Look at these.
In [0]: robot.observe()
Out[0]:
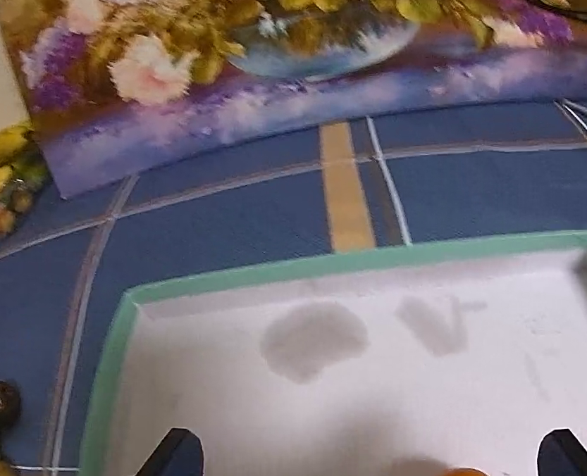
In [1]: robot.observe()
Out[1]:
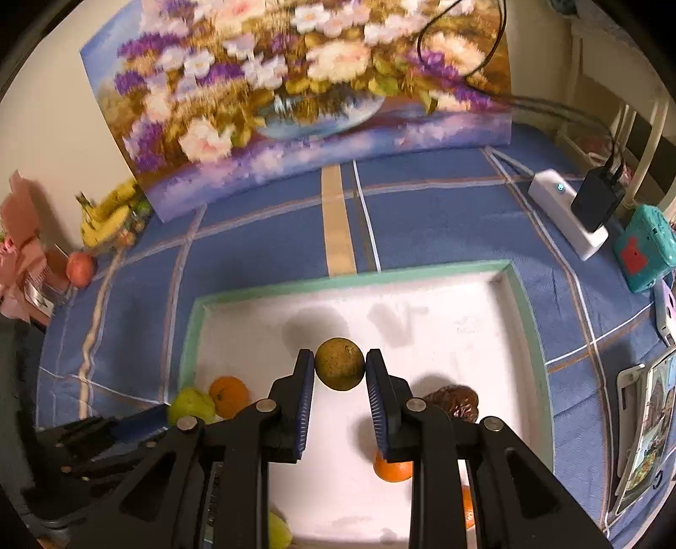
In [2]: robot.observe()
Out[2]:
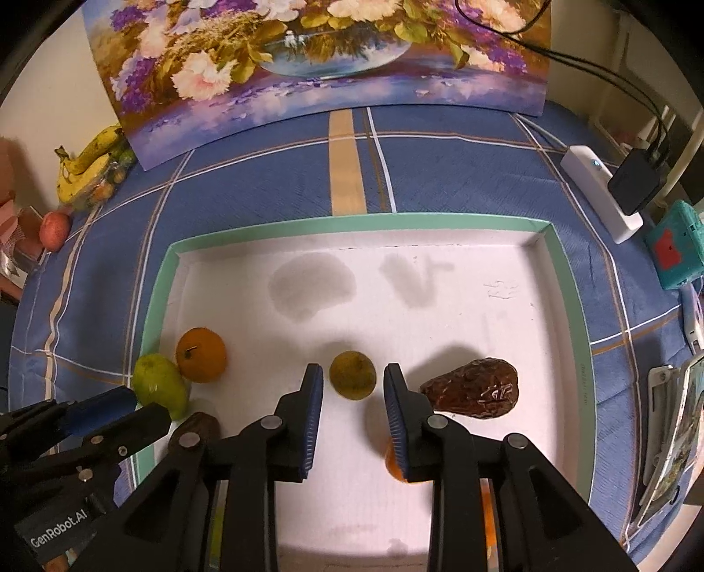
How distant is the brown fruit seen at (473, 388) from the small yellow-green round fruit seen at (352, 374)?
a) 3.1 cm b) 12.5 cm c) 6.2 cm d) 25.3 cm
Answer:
c
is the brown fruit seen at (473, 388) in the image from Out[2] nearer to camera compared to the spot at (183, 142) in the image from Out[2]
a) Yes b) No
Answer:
a
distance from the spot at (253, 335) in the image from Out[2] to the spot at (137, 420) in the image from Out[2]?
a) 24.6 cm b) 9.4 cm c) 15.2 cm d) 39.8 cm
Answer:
b
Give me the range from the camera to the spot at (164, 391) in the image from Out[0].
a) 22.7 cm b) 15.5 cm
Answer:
a
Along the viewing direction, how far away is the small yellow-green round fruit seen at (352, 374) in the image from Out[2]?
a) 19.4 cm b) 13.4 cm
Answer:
b
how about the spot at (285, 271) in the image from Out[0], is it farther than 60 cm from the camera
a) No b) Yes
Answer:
a
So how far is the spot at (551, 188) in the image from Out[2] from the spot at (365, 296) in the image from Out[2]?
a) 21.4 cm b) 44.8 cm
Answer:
a
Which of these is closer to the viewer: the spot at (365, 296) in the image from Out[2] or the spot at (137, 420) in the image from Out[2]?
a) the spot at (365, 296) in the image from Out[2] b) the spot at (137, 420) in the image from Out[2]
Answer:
b
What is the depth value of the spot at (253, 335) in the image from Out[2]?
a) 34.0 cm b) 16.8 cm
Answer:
b
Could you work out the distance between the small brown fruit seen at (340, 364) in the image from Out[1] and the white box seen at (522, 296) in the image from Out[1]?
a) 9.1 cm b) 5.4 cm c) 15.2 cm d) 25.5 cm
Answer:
c
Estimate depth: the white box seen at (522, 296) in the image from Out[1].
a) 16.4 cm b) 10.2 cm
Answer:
a
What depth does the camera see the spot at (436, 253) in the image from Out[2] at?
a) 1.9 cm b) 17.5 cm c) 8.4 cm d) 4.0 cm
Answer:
b
